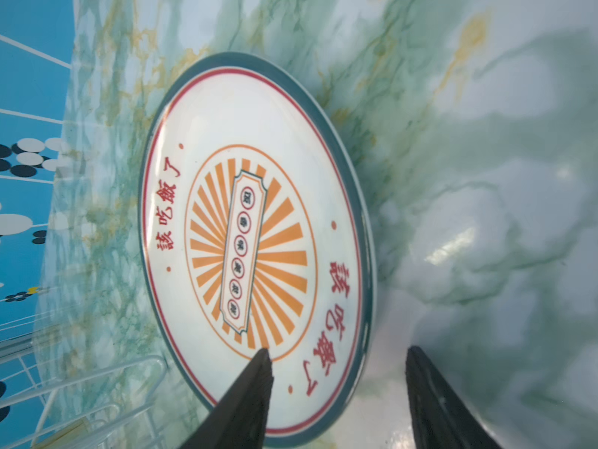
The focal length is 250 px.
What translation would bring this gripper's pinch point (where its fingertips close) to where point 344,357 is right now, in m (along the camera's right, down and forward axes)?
(0.003, -0.001, 0.000)

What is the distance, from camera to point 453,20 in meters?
0.071

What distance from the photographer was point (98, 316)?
35.6cm

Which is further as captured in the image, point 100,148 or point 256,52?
point 100,148

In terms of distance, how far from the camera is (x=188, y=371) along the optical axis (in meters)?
0.176

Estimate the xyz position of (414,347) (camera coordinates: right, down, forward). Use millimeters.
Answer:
(43, 42, 88)

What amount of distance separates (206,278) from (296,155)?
104 mm

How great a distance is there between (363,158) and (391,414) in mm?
100

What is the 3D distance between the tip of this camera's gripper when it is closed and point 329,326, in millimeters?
14

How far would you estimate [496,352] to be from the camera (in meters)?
0.073

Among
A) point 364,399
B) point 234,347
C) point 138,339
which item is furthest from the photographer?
point 138,339

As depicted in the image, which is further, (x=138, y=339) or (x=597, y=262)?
(x=138, y=339)

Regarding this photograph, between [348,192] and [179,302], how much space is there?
15.5 cm

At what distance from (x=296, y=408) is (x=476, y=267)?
0.319 ft

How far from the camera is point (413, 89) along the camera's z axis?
82mm

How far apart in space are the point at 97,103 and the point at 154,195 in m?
0.167

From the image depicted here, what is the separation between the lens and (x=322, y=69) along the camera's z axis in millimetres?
105

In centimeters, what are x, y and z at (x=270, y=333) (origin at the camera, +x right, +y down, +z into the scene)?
(-1.3, 5.4, 13.7)

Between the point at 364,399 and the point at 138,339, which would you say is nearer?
the point at 364,399

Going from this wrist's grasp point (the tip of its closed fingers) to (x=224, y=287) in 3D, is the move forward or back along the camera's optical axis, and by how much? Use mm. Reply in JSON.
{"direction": "forward", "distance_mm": 66}

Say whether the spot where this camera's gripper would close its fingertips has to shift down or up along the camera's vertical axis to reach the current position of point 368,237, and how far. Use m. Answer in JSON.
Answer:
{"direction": "up", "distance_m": 0.044}

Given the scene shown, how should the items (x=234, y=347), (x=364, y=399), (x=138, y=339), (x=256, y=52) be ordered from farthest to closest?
(x=138, y=339) → (x=234, y=347) → (x=256, y=52) → (x=364, y=399)

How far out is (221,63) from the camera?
4.67 inches

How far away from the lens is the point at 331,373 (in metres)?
0.102

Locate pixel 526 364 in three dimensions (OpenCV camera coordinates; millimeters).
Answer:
(70, 41, 68)

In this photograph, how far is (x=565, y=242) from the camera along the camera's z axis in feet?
0.194
